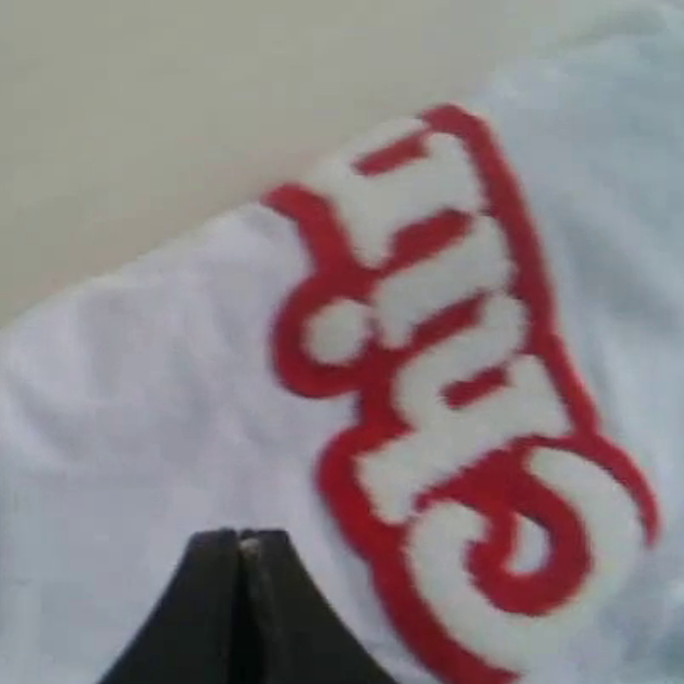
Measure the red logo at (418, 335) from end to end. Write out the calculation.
Actual size ≈ 16.5 cm
Opposite edges: (340, 156), (554, 648)
Apparent size = √((554 - 340)² + (648 - 156)²) = 537 px
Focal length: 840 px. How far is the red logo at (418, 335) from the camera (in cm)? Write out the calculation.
Distance from the camera = focal length · actual size / apparent size = 840 · 16.5 / 537 = 25.8 cm
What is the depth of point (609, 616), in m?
0.270
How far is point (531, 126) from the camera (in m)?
0.284
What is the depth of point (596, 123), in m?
0.292
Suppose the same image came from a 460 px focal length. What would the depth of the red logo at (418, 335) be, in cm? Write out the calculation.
Distance from the camera = focal length · actual size / apparent size = 460 · 16.5 / 537 = 14.1 cm
